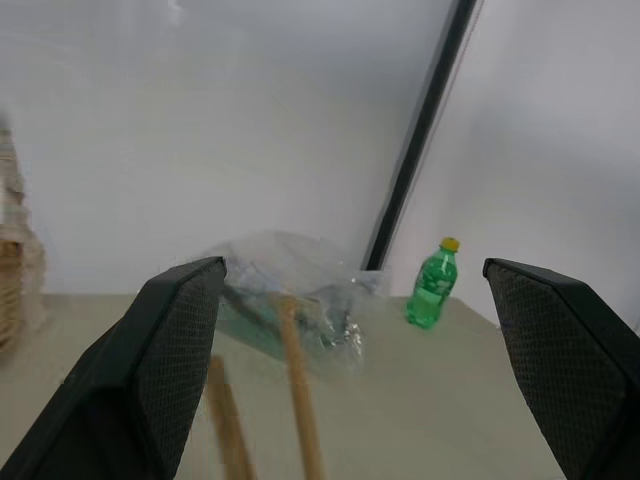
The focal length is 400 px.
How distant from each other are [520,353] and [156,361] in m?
0.07

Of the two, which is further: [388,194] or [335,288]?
[388,194]

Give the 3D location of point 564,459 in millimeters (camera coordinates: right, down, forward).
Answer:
(45, 40, 72)

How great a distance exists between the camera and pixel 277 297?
479mm

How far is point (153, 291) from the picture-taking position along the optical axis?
0.07 meters

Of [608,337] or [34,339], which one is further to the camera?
[34,339]

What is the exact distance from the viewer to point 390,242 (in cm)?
100.7

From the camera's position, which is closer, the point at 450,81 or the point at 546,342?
the point at 546,342

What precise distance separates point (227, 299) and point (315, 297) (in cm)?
12.0

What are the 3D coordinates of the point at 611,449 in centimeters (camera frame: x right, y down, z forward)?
(4.6, 3.2, 6.1)

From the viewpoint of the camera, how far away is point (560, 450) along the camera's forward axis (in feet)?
0.24

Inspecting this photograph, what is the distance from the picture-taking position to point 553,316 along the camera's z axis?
7.5cm

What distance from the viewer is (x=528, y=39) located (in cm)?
82.5

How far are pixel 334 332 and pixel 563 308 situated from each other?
42.6 centimetres

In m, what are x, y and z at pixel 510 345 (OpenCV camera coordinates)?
(0.045, 0.025, 0.094)

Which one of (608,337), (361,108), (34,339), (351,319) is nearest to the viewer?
(608,337)

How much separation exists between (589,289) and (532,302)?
11 millimetres

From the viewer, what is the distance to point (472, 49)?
85.9 centimetres

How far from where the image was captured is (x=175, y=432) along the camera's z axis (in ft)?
0.24

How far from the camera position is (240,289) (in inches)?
19.05

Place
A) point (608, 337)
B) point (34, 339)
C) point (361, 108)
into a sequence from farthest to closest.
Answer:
point (361, 108) → point (34, 339) → point (608, 337)

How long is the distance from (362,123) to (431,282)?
374 millimetres
